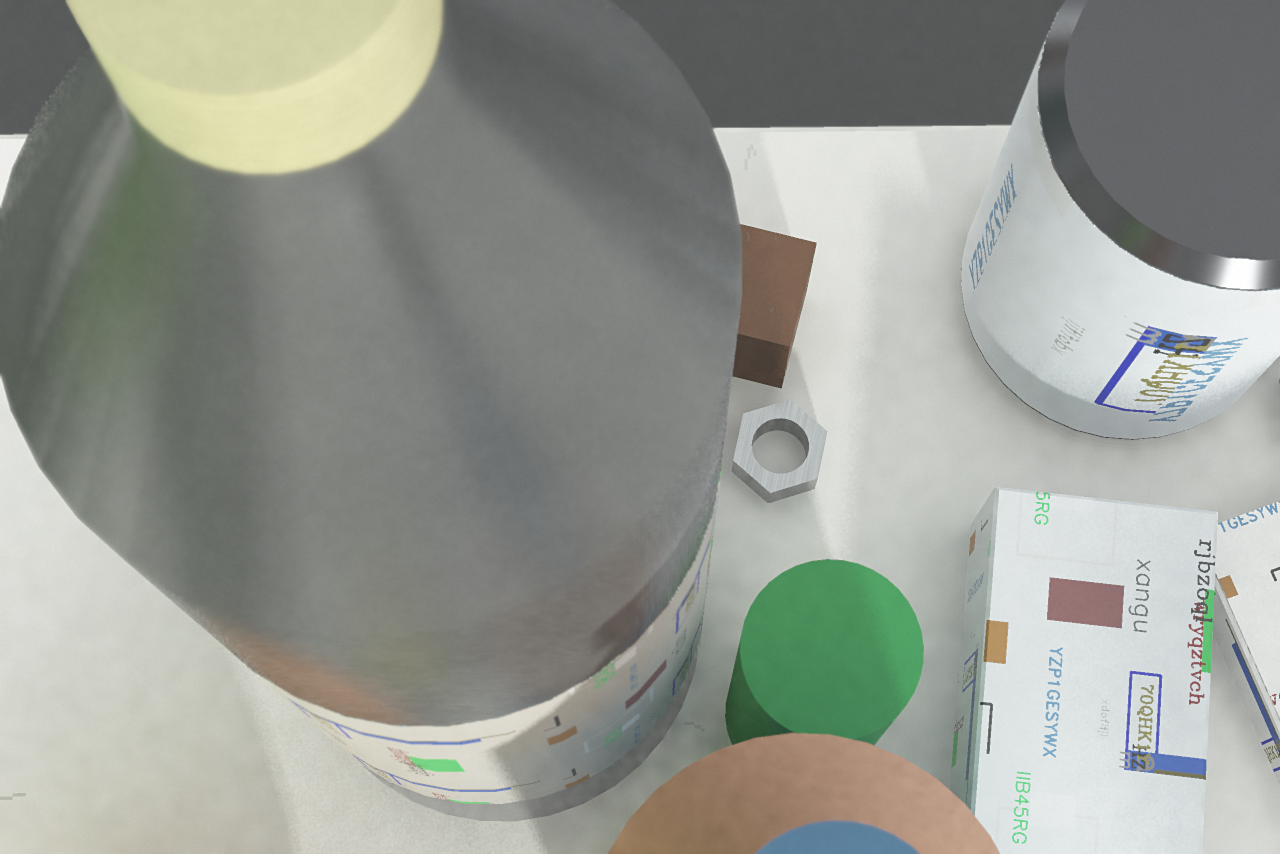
(1) From the camera, how far is the cylinder located at (825, 655)? A rough figure will do.
Solution: 382 millimetres.
(2) How far from the camera would you say the nut located at (791, 424) is? A rough figure will do.
Solution: 474 millimetres.
(3) Less than 1200 millimetres between the lens and the surface at (941, 250)? (Y/N)
Solution: Y.
(4) Say which is nearer to the lens: the surface at (1273, 521) or the surface at (1211, 219).
Solution: The surface at (1211, 219).
(5) How far into the scene is the surface at (998, 840), counting from the camera? A rough figure will do.
Solution: 419 millimetres.
